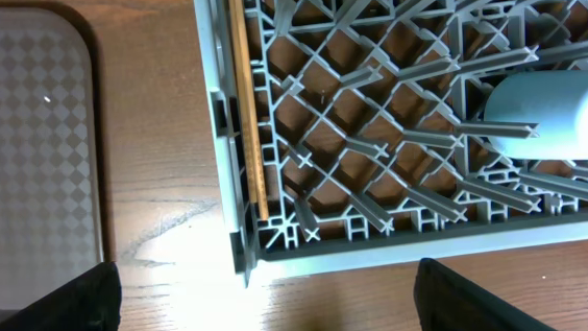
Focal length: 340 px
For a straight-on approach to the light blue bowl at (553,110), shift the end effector 19.9 centimetres to the right and 0.8 centimetres up.
